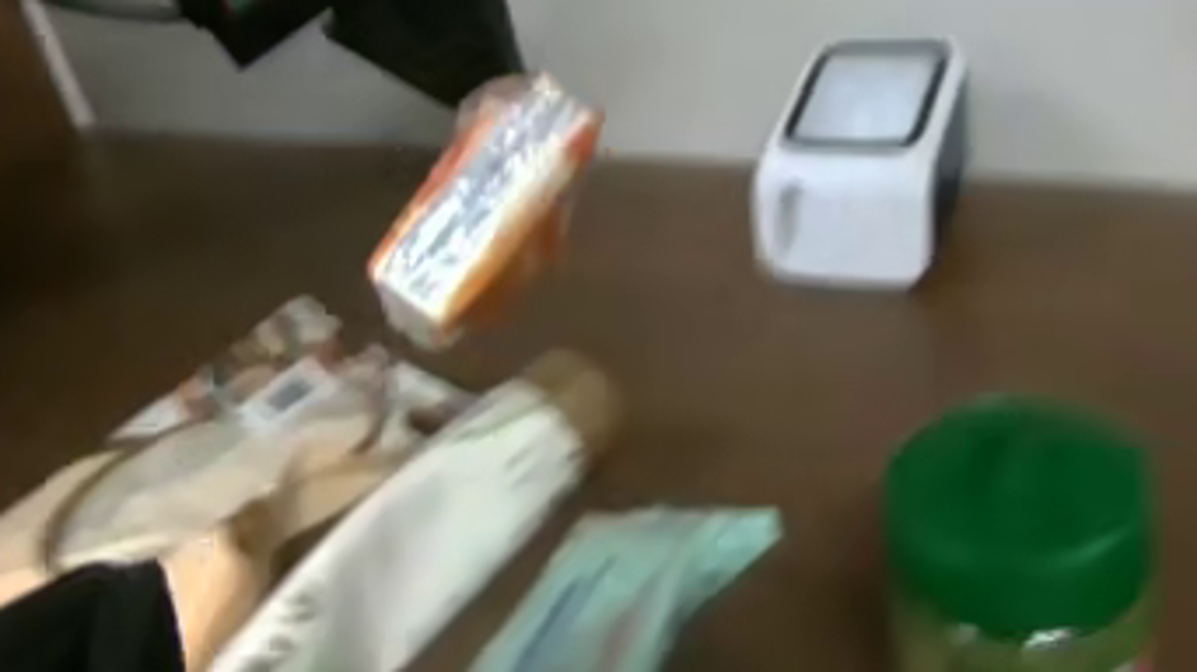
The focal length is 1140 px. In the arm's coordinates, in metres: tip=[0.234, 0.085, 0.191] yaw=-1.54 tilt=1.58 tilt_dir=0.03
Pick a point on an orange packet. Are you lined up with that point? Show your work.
Orange packet: pixel (481, 208)
Where the gripper would land if it went straight down: below the picture
Offset right in the picture ≈ -0.070 m
Offset up in the picture ≈ 0.205 m
Picture right, in the arm's axes = (cos(yaw), sin(yaw)) = (cos(-1.54), sin(-1.54)) = (0.031, -1.000)
Picture up, in the arm's axes = (-sin(yaw), cos(yaw)) = (1.000, 0.031)
Move = offset right · picture right + offset up · picture up = -0.070 · (0.031, -1.000) + 0.205 · (1.000, 0.031) = (0.203, 0.076) m
Goal = tip + move = (0.234, 0.085) + (0.203, 0.076) = (0.437, 0.161) m
Length of the move = √(0.203² + 0.076²) = 0.217 m
Lined up (within 0.02 m)? 0.217 ≥ 0.02, so no
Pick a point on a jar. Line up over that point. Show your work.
Jar: pixel (1013, 603)
Where the gripper would land if it went straight down: below the picture
Offset right in the picture ≈ 0.051 m
Offset up in the picture ≈ 0.133 m
Picture right, in the arm's axes = (cos(yaw), sin(yaw)) = (cos(-1.54), sin(-1.54)) = (0.031, -1.000)
Picture up, in the arm's axes = (-sin(yaw), cos(yaw)) = (1.000, 0.031)
Move = offset right · picture right + offset up · picture up = 0.051 · (0.031, -1.000) + 0.133 · (1.000, 0.031) = (0.135, -0.047) m
Goal = tip + move = (0.234, 0.085) + (0.135, -0.047) = (0.369, 0.038) m
Length of the move = √(0.135² + (-0.047)²) = 0.143 m
Lined up before the move (within 0.02 m)? 0.143 ≥ 0.02, so no
